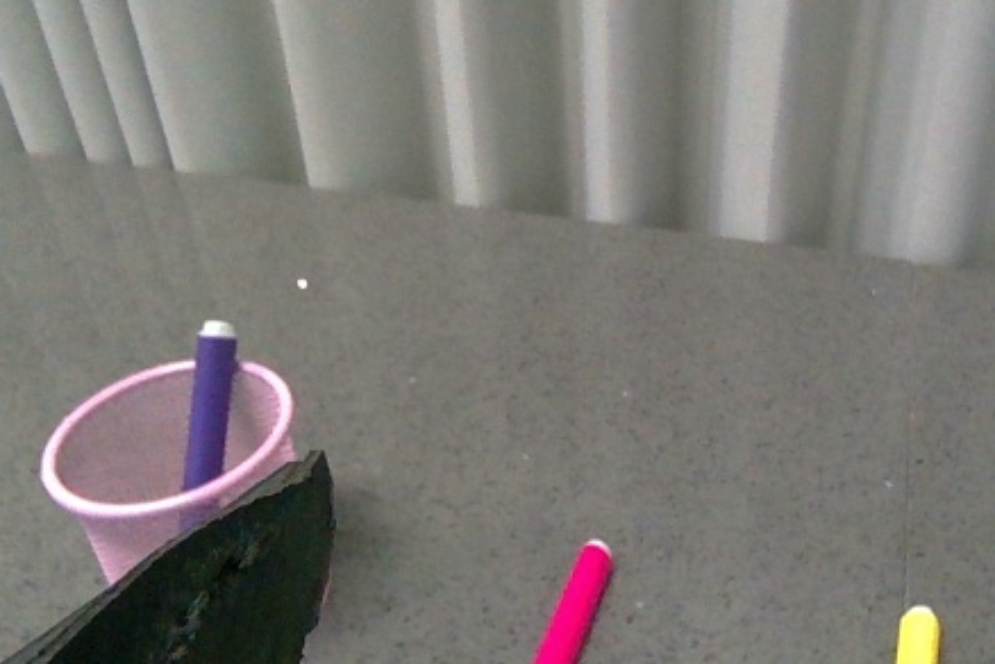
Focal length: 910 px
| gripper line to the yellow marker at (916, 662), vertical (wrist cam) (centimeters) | down 22.9 |
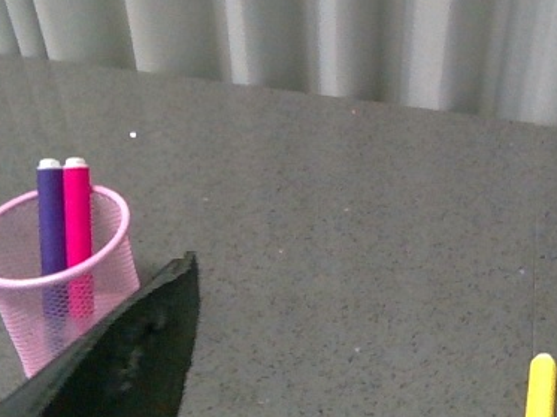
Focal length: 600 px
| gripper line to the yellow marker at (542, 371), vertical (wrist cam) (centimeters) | down 22.5 |
